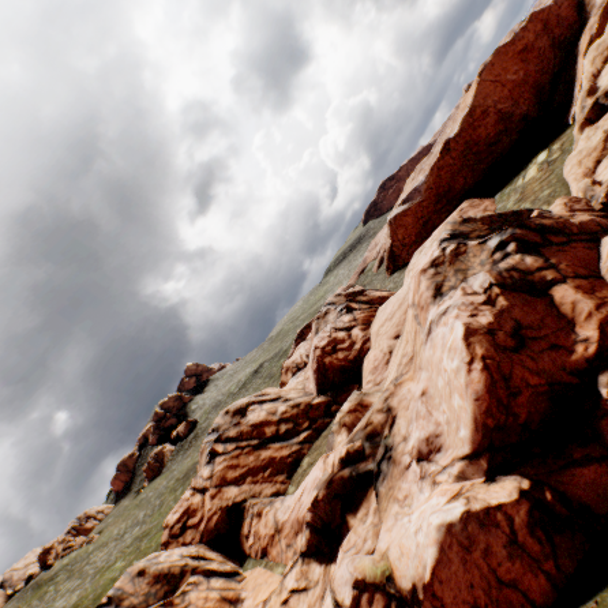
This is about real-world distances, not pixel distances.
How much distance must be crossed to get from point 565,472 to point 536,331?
15.7 feet

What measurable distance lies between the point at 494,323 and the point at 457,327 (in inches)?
52.6

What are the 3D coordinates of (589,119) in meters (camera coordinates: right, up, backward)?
(21.16, 13.66, -30.32)

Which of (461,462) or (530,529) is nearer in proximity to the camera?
(530,529)

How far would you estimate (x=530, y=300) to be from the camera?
16.4m

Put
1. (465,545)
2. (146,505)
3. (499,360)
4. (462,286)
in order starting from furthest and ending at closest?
(146,505) → (462,286) → (499,360) → (465,545)

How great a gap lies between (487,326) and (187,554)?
25307 mm

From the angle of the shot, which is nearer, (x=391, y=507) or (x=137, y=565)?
(x=391, y=507)

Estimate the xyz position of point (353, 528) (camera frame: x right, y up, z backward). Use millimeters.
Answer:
(2387, -10236, -20305)

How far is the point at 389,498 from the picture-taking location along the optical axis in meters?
19.6

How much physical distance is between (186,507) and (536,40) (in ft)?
207

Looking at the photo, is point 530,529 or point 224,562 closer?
point 530,529

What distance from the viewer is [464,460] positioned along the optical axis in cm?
1542

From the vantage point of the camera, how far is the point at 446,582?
13.1 meters

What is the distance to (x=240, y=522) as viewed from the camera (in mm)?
32255

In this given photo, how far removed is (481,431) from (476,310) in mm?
4636

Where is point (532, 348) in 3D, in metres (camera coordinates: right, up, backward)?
(8.07, -1.53, -14.88)

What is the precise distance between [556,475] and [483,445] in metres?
2.43

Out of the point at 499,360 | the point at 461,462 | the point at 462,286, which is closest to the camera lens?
the point at 499,360

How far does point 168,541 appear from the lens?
34.3 metres

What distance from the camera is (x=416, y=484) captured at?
17623 mm

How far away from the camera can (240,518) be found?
106ft

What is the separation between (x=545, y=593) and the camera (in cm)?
1157
